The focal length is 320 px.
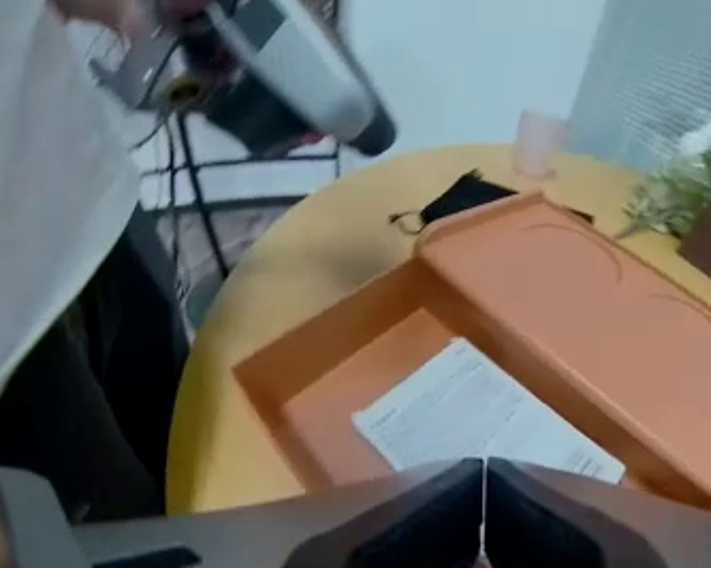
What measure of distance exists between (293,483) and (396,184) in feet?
1.215

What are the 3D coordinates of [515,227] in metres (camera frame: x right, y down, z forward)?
(0.119, -0.045, 0.222)

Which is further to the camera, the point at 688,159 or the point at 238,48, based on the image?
the point at 688,159

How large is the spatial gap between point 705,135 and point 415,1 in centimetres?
136.8

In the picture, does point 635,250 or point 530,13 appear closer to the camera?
point 635,250

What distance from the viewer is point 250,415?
21.0 centimetres

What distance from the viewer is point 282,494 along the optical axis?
170 mm

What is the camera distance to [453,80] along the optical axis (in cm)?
127.8

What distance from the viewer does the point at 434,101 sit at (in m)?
1.360

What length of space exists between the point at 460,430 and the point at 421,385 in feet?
0.118

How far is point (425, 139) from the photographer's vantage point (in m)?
1.474

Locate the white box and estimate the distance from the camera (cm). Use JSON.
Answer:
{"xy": [472, 413], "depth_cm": 16.4}

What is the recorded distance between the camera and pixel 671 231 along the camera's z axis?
1.056ft

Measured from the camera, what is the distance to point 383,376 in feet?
0.687

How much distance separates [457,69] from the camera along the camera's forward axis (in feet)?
4.088

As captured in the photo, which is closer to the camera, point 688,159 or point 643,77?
point 688,159

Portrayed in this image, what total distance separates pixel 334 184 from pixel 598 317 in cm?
37.1

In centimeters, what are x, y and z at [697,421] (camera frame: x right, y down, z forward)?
(15.9, 7.0, 8.9)
